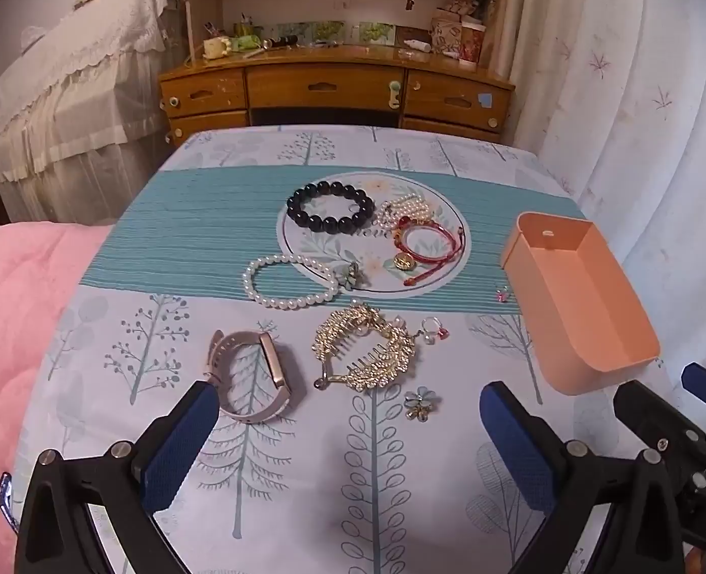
Prompt: Camera-to-spot at (x=216, y=125) range? Say it as you would aloud.
Response: Eight hundred ninety-six millimetres.

Prompt: distance from camera to the spot at (x=208, y=505)? Say it as you would aloud.
Response: One hundred fifty-eight millimetres.

Prompt: Depth to the spot at (x=453, y=238), please. Say it as you would aloud.
Response: Three hundred fifty-two millimetres.

Prompt: Give me the difference in range between the spot at (x=448, y=103) and the spot at (x=471, y=245), the first being farther. Say it as you would aloud.
Response: Four hundred seventy millimetres.

Prompt: closest to cam between the spot at (x=556, y=218) and the spot at (x=452, y=66)?
Response: The spot at (x=556, y=218).

